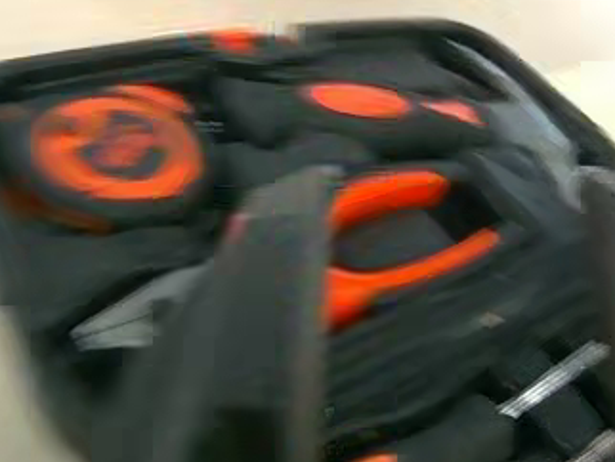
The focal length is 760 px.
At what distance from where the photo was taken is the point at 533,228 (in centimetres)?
24.2

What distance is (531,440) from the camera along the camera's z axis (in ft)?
0.68

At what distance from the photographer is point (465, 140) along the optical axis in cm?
27.5

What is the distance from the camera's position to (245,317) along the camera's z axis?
75 mm

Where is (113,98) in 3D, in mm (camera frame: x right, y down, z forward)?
(-61, -42, 243)

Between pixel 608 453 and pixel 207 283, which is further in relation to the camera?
pixel 608 453

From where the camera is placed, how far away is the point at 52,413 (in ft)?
0.59

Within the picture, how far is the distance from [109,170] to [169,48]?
0.201 ft

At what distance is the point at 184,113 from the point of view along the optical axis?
0.817 ft

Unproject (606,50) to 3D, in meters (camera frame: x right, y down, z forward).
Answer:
(0.176, -0.106, 0.421)

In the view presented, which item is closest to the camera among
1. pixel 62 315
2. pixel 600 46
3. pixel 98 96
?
pixel 62 315

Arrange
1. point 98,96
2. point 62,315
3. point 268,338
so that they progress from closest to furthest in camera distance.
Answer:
point 268,338
point 62,315
point 98,96

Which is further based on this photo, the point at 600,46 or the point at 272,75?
the point at 600,46

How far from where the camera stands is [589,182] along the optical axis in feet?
0.34

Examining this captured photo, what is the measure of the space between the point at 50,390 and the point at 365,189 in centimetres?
10.8

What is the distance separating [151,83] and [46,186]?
6.0 cm

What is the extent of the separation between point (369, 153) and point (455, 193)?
0.03 metres

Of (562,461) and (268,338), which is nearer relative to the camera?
(268,338)

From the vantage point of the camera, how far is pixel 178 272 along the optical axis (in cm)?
20.7

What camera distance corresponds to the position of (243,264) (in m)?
0.08

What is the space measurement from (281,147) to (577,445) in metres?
0.13

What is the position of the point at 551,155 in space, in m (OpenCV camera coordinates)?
(0.095, -0.029, 0.284)

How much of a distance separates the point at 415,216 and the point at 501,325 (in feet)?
0.15
